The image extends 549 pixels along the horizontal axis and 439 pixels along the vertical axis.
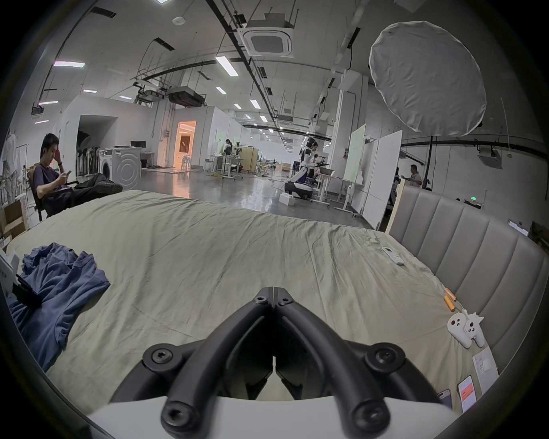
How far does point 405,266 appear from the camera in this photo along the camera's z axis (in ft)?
1.767

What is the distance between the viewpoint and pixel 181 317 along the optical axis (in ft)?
0.791

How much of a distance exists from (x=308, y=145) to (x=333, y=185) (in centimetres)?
189.8

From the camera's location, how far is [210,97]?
5.755m

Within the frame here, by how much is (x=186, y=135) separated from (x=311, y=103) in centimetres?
607.5

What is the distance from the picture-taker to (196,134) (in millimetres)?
6049

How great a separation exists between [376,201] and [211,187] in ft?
12.254

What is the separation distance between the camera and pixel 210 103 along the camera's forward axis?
601.0 centimetres

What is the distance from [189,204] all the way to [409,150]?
33.175 feet

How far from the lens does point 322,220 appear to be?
266.6 centimetres

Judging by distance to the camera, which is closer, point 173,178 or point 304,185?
point 304,185

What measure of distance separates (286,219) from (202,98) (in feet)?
25.574

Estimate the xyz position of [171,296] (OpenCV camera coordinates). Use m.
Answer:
(-0.223, 0.165, 0.278)

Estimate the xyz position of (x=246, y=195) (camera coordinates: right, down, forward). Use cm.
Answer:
(-63.8, -54.1, 358.0)

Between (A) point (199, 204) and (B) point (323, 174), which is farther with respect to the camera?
(B) point (323, 174)

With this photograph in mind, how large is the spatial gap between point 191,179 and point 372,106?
7.479 meters

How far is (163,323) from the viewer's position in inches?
8.33

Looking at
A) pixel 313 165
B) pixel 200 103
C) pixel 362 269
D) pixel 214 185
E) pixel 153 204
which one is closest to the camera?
pixel 362 269

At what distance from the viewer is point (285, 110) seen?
22.034 ft

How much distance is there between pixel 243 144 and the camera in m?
6.935

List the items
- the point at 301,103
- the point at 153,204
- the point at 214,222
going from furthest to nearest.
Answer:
the point at 301,103 → the point at 153,204 → the point at 214,222

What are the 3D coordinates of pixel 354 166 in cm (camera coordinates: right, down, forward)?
(194.5, -129.9, 354.7)

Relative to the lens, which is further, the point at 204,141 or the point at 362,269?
the point at 204,141
